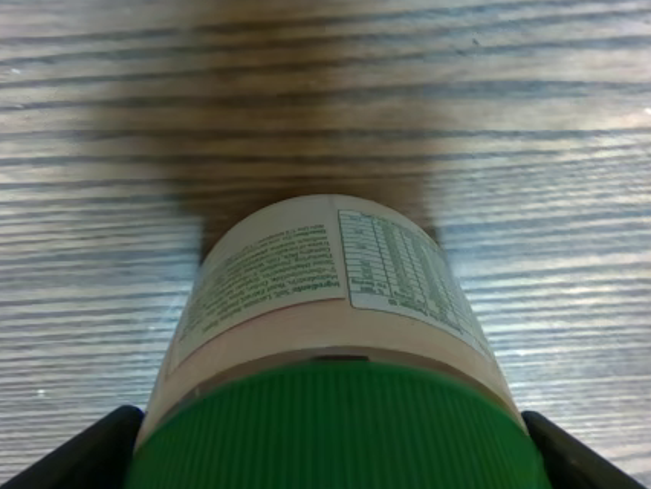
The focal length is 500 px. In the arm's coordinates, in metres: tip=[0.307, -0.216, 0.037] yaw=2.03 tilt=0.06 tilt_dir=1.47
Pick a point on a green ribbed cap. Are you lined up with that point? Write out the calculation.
Green ribbed cap: pixel (327, 446)
Going straight down, the gripper lands at: (315, 304)
Gap right in the image ≈ -0.001 m
Gap up in the image ≈ 0.026 m (measured parallel to the ground, though from here the point appears below the landing spot)
Image right, in the arm's axes = (cos(yaw), sin(yaw)) = (cos(2.03), sin(2.03)) = (-0.443, 0.896)
Image up, in the arm's axes = (-sin(yaw), cos(yaw)) = (-0.896, -0.443)
Move = gap right × image right + gap up × image up = -0.001 × (-0.443, 0.896) + 0.026 × (-0.896, -0.443) = (-0.023, -0.012) m
New position = tip + move = (0.307, -0.216) + (-0.023, -0.012) = (0.284, -0.228) m
Distance to move = √((-0.023)² + (-0.012)²) = 0.026 m
Lined up (within 0.02 m)? 0.026 ≥ 0.02, so no
